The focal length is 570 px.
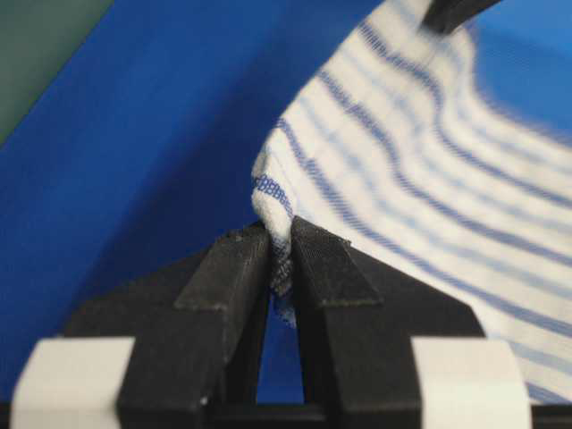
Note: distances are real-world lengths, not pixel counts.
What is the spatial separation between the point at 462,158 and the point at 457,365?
6.28 inches

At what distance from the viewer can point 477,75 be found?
0.227 m

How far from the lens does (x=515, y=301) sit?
0.636ft

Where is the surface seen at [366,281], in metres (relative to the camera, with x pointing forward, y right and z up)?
(0.090, 0.014, -0.011)

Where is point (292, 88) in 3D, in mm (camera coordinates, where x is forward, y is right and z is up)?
(233, 7, 51)

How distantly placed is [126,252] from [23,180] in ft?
0.178

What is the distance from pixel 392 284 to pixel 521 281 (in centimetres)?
12.8

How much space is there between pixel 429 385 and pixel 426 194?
0.490 ft

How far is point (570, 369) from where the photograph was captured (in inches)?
7.31

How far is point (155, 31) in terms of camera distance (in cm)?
24.9

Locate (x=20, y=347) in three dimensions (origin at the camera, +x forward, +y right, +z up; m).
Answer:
(0.197, -0.089, -0.047)

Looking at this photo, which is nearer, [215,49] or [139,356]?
[139,356]

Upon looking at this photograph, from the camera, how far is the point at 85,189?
0.220m

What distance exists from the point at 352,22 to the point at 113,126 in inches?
4.34

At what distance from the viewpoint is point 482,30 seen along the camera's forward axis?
23.8 centimetres

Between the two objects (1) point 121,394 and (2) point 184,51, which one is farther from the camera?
(2) point 184,51

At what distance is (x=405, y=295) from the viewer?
0.270 ft

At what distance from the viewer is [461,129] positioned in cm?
21.6

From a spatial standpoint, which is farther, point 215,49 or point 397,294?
point 215,49

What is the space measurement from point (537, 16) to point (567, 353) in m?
0.140

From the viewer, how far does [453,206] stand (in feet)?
0.674
